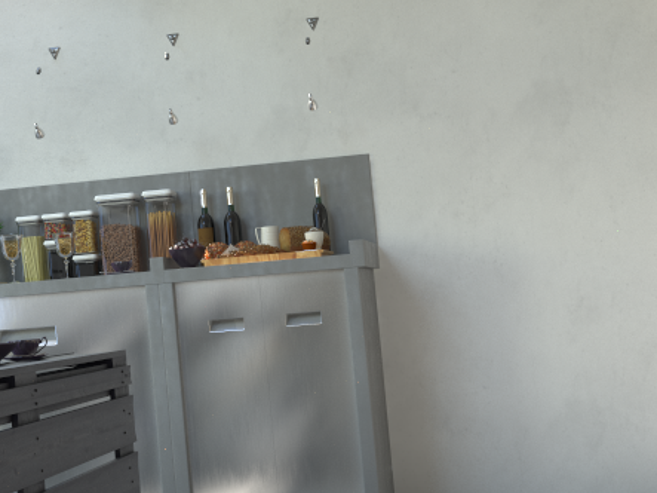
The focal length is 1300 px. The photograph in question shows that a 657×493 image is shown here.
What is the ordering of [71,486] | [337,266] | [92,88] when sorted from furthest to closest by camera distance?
[92,88] > [337,266] > [71,486]

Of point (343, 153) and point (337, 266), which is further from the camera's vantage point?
point (343, 153)

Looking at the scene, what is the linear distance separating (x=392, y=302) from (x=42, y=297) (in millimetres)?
1417

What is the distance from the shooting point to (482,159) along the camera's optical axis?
533 centimetres

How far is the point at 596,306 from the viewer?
5.25 meters

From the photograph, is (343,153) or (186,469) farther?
(343,153)

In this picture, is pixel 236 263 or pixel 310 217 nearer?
pixel 236 263

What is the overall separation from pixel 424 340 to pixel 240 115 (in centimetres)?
121

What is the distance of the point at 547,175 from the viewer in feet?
17.4

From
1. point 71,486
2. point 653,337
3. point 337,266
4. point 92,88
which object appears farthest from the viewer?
point 92,88

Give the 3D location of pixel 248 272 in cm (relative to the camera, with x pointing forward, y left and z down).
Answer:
(486, 31, 10)

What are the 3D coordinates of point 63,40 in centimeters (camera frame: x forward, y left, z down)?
(558, 115, -89)

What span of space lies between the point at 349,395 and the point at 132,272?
38.2 inches

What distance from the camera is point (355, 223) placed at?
17.7 feet

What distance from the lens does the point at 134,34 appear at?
554 centimetres

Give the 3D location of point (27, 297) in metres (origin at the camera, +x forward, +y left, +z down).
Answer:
(5.00, 1.17, 0.20)

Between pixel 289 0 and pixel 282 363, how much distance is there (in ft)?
5.20

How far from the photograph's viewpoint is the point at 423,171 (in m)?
5.36

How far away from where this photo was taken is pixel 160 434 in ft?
16.0

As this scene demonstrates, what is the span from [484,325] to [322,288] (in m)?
0.82

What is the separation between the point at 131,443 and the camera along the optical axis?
3.45m

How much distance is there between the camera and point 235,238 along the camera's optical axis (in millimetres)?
5349

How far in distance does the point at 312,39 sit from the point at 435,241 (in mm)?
988
